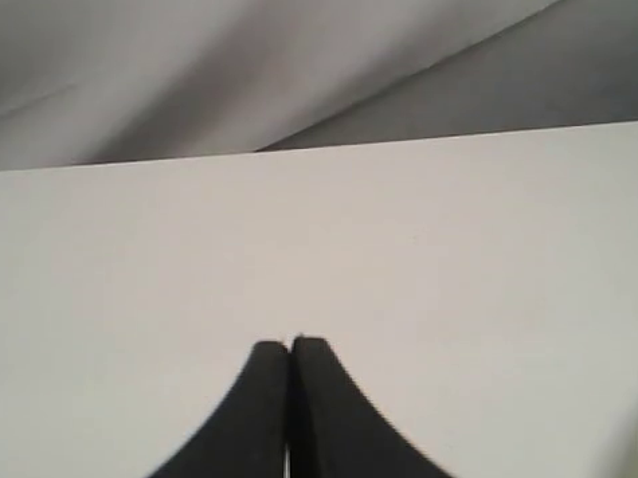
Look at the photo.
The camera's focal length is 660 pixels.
Of the pair point (214, 341) and point (269, 194), the one farther out is point (269, 194).
